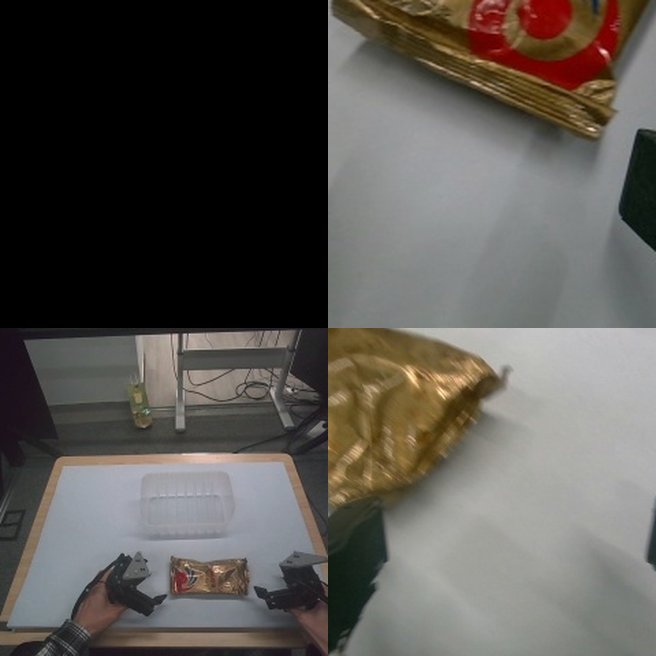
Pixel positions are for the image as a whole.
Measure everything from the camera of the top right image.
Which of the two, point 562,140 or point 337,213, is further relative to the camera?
point 562,140

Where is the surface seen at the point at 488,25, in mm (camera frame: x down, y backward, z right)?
(-44, -124, -1)

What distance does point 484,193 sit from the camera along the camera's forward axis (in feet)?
0.406

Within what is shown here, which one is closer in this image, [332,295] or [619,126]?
[332,295]

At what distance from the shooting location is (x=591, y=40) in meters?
0.130

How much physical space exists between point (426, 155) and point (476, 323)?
53 mm

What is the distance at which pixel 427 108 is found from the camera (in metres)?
0.134

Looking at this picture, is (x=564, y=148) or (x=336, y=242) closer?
(x=336, y=242)

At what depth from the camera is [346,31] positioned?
0.144 m

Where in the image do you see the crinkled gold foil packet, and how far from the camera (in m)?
(516, 18), 0.125 m

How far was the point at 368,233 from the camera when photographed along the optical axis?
0.368 feet

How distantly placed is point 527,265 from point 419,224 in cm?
3.3

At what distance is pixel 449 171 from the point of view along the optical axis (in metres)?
0.125

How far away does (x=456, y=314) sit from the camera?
10.7 centimetres

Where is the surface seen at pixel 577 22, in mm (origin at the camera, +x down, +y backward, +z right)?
(-46, -130, 26)

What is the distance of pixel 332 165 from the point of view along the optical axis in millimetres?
119

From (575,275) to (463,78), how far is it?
68 mm
